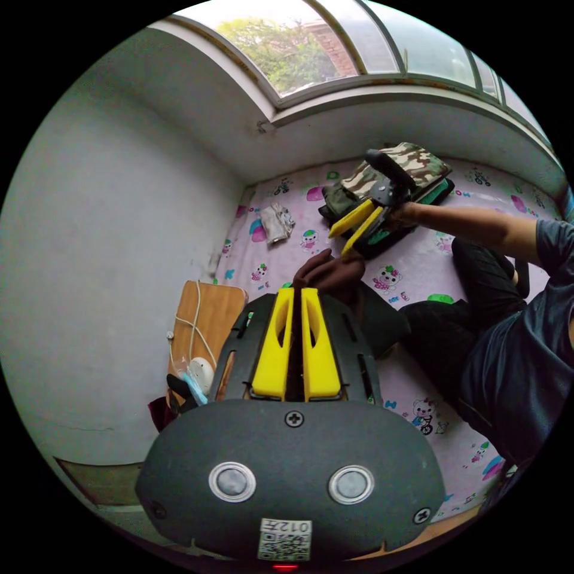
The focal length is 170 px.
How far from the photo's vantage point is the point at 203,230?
1.379 metres

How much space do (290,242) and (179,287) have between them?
0.983 metres

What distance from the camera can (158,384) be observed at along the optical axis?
1.036 meters

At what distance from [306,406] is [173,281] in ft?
4.866

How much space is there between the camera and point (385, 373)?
2.348 ft

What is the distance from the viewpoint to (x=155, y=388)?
1004 millimetres

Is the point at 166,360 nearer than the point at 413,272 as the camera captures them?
No

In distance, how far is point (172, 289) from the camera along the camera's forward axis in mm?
1184

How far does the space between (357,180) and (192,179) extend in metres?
1.359

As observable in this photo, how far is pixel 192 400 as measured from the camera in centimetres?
57.8

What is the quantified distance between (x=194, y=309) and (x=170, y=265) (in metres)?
0.632

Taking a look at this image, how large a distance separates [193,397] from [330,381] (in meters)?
0.797

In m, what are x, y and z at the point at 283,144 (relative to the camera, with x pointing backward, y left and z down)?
(-1.113, 0.044, -1.252)

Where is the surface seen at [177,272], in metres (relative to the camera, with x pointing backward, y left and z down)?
(-1.215, 0.921, -0.163)

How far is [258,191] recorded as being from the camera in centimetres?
161.2

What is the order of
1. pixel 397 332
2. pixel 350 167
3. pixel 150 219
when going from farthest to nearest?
pixel 350 167 → pixel 150 219 → pixel 397 332

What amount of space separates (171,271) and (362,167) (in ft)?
4.904

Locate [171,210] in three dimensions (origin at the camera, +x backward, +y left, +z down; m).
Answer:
(-1.075, 0.946, -0.656)

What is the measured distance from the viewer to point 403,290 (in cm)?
77.8

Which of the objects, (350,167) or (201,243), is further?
(201,243)

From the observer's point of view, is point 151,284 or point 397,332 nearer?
point 397,332

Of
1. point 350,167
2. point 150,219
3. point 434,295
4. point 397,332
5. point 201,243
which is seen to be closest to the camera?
point 397,332

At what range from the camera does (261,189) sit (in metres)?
1.594
